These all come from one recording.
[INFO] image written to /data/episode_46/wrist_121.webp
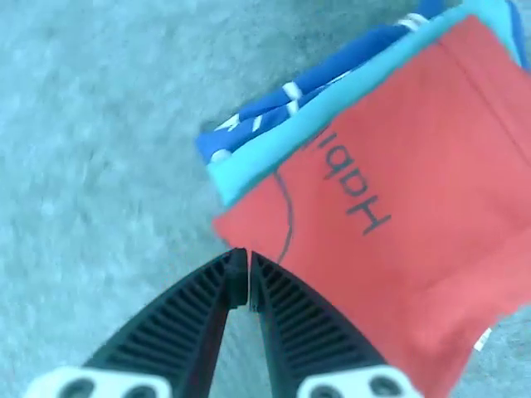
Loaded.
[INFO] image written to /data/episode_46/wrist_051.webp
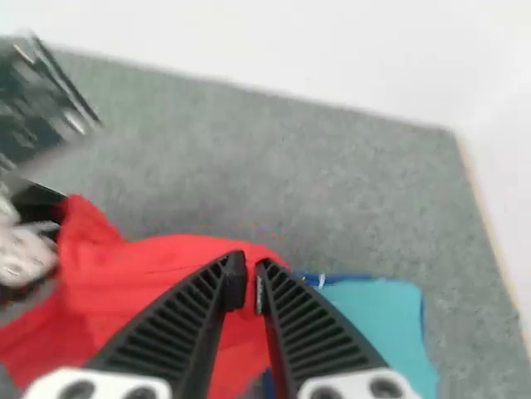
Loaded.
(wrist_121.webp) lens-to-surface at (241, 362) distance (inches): 10.2
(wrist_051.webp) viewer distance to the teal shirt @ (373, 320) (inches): 15.4
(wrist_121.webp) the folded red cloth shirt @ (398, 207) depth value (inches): 7.2
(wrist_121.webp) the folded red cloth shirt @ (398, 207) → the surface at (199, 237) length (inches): 5.0
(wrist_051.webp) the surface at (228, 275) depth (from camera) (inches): 4.7
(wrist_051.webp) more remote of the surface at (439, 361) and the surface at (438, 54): surface at (438, 54)
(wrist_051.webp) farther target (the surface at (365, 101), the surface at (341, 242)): surface at (365, 101)
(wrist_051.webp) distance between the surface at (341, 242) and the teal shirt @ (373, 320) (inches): 4.0
